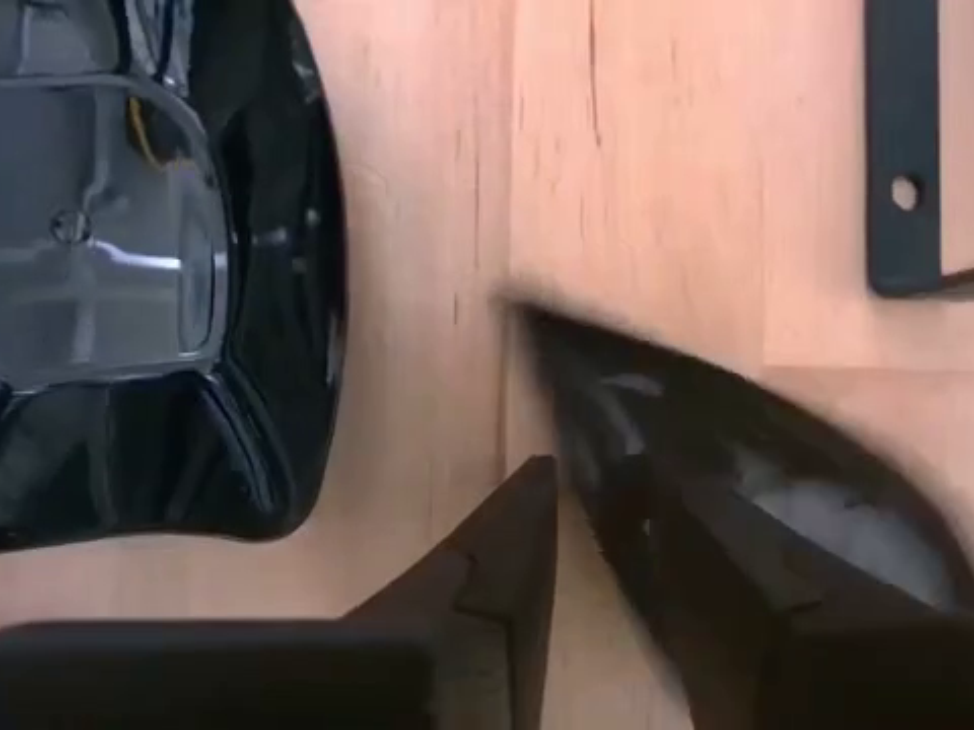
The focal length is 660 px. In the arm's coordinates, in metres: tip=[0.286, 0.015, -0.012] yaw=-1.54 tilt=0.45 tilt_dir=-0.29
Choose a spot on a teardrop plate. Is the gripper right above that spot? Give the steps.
Teardrop plate: at (776, 477)
Spot straight below the gripper: (610, 483)
Offset right in the picture ≈ 0.026 m
Offset up in the picture ≈ 0.001 m
Picture right, in the arm's axes = (cos(yaw), sin(yaw)) = (cos(-1.54), sin(-1.54)) = (0.031, -1.000)
Picture up, in the arm's axes = (-sin(yaw), cos(yaw)) = (1.000, 0.031)
Move = offset right × picture right + offset up × picture up = 0.026 × (0.031, -1.000) + 0.001 × (1.000, 0.031) = (0.002, -0.026) m
Target = tip + move = (0.286, 0.015) + (0.002, -0.026) = (0.288, -0.011) m
Distance to move = √(0.002² + (-0.026)²) = 0.026 m
Lined up (within 0.02 m)? 0.026 ≥ 0.02, so no
